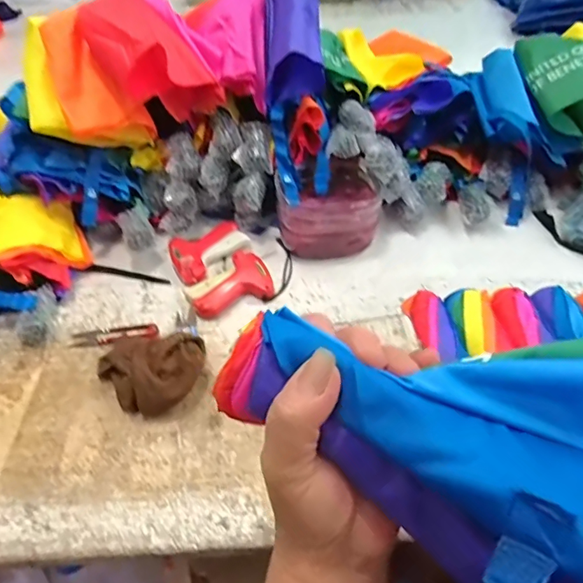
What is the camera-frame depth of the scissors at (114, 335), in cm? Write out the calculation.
Opposite edges: (71, 341), (158, 330)
Actual size across the view ≈ 12.0 cm
Apparent size = √((158 − 71)² + (341 − 330)²) = 88 px
Focal length ≈ 470 px
Depth = focal length × actual size / apparent size = 470 × 12.0 / 88 = 64.1 cm
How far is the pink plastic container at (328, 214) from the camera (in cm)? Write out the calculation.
Opposite edges: (277, 208), (380, 208)
Actual size across the view ≈ 16.3 cm
Apparent size = 380 − 277 = 103 px
Depth = focal length × actual size / apparent size = 470 × 16.3 / 103 = 74.4 cm
